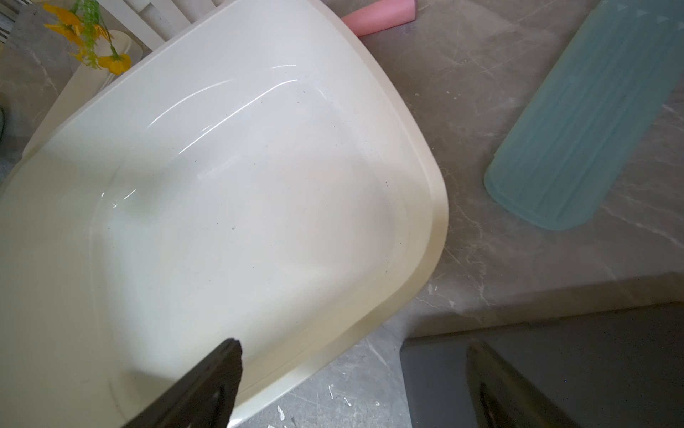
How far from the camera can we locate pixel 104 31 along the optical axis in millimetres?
265

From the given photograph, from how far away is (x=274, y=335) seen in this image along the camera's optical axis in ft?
0.701

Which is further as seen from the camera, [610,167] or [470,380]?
[610,167]

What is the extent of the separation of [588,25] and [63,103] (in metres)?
0.649

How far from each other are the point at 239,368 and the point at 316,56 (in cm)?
23.3

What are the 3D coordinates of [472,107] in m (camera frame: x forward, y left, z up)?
(0.227, -0.117, 0.095)

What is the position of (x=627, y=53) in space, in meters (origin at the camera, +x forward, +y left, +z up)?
(0.202, -0.236, 0.127)

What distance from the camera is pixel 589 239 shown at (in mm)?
183

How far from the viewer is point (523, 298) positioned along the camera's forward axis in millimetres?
184

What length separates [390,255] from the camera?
206 millimetres

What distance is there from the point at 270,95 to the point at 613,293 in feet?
1.146

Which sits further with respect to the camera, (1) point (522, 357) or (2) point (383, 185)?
(2) point (383, 185)

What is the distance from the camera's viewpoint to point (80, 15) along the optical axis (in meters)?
0.246

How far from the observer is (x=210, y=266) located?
24.5cm

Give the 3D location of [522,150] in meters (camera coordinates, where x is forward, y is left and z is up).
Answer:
(0.206, -0.148, 0.052)

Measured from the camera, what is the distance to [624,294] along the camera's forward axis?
171 millimetres

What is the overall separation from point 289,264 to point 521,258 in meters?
0.195

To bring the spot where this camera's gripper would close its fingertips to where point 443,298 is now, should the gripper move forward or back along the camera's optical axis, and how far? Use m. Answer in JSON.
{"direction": "forward", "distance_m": 0.100}

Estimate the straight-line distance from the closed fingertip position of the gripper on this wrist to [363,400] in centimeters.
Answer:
12.9

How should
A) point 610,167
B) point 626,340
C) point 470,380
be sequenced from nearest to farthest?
point 470,380 < point 626,340 < point 610,167

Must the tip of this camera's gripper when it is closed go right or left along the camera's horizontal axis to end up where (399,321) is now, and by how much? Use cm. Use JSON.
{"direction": "right", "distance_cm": 4.1}

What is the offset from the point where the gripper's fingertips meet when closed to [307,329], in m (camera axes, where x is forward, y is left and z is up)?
(0.112, 0.036, -0.041)

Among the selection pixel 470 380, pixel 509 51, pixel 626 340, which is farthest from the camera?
pixel 509 51

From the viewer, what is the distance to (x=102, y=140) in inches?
9.77

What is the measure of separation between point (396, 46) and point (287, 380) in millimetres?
298

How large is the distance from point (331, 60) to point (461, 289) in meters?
0.206

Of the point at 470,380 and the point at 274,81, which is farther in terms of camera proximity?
the point at 274,81
